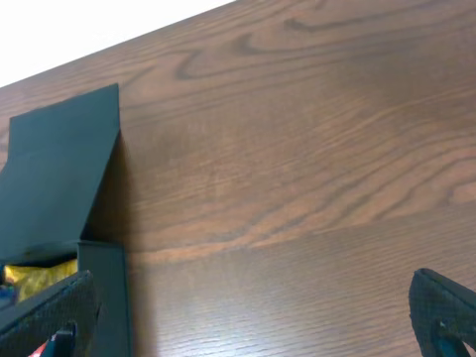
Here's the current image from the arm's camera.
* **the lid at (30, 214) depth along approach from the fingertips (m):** 0.26
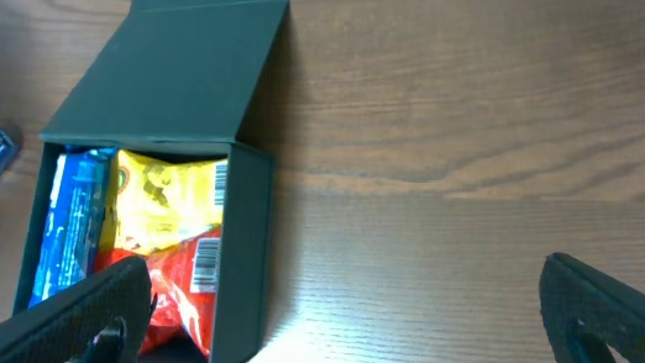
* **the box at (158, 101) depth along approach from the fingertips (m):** 0.26
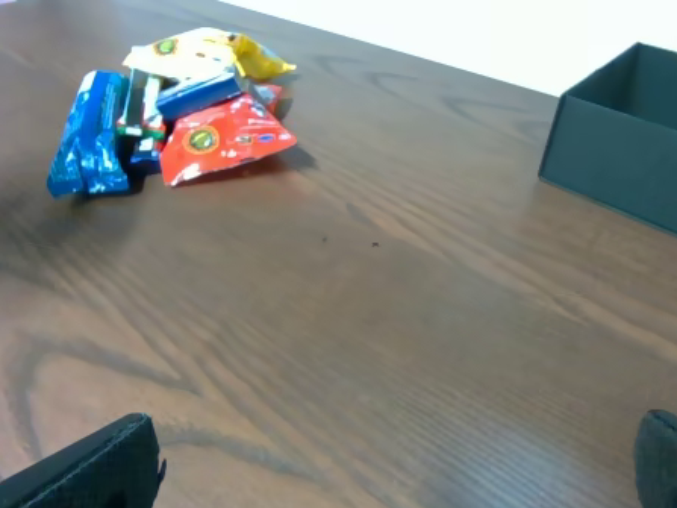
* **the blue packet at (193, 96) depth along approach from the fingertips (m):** 0.39
